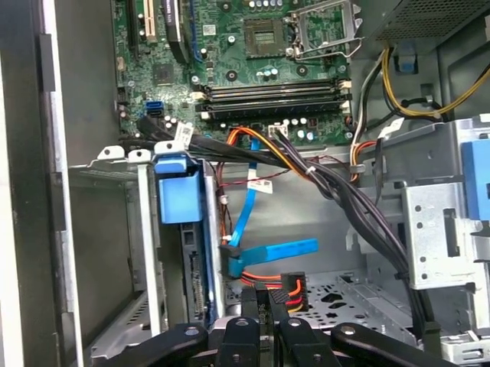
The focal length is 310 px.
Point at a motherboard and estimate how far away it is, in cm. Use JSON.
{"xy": [218, 65], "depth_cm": 31.9}
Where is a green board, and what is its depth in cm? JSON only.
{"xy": [148, 76], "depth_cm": 31.5}
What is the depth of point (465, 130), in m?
0.177
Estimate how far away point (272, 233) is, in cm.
33.4
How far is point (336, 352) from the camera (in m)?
0.104
